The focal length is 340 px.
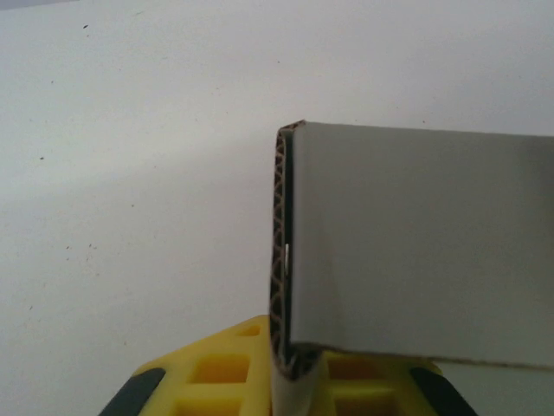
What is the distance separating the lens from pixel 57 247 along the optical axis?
0.155 m

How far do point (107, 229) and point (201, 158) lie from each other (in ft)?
0.207

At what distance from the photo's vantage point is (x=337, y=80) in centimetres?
24.7

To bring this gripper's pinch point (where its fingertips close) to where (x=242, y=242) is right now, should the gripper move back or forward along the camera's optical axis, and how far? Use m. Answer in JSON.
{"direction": "forward", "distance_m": 0.069}

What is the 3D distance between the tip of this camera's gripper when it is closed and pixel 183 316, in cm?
6.1

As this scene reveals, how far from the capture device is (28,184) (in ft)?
0.579

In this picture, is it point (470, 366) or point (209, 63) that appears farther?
point (209, 63)

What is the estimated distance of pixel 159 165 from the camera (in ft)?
0.619

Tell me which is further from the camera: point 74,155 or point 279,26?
point 279,26

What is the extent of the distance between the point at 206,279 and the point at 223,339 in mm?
76

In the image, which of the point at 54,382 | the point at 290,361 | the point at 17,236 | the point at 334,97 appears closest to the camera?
the point at 290,361

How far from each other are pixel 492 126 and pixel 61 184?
0.865 ft

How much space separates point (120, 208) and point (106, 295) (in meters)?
0.046

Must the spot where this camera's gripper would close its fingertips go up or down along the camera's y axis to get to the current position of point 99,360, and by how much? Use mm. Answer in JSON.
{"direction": "down", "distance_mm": 23}

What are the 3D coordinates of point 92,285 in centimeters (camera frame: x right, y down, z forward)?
(-7.8, 3.3, 14.5)

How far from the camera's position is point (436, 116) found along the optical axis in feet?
0.746

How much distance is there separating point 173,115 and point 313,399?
197 mm

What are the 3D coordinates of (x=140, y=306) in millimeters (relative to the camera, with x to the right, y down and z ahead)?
(-56, 41, 141)

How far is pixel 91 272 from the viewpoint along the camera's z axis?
149 mm

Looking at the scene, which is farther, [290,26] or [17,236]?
[290,26]

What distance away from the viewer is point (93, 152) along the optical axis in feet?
0.633

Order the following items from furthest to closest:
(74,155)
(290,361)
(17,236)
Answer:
(74,155), (17,236), (290,361)

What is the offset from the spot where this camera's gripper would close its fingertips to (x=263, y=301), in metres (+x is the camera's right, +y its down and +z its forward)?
(-0.006, 0.005, 0.051)

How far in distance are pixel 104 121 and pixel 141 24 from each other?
129 mm

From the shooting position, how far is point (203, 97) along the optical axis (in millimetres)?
228

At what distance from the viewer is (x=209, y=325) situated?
5.41 inches

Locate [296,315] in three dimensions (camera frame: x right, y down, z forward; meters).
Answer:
(0.004, 0.022, 0.068)
